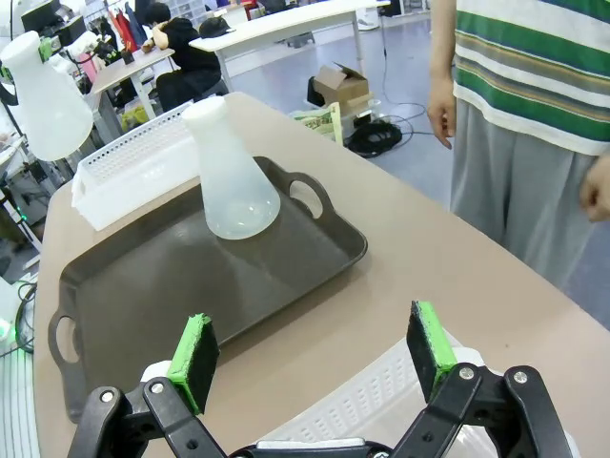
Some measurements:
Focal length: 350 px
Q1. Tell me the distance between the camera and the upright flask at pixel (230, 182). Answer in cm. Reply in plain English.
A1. The image puts the upright flask at pixel (230, 182) at a depth of 40 cm.

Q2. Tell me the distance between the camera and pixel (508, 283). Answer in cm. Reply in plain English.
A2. The image puts pixel (508, 283) at a depth of 32 cm.

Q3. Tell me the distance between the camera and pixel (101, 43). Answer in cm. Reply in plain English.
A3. The image puts pixel (101, 43) at a depth of 184 cm.

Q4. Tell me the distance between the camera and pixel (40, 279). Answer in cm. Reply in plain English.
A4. The image puts pixel (40, 279) at a depth of 50 cm.

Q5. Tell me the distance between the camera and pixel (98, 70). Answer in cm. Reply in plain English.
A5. The image puts pixel (98, 70) at a depth of 322 cm.

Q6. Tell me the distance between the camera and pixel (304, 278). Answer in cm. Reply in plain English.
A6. The image puts pixel (304, 278) at a depth of 38 cm.

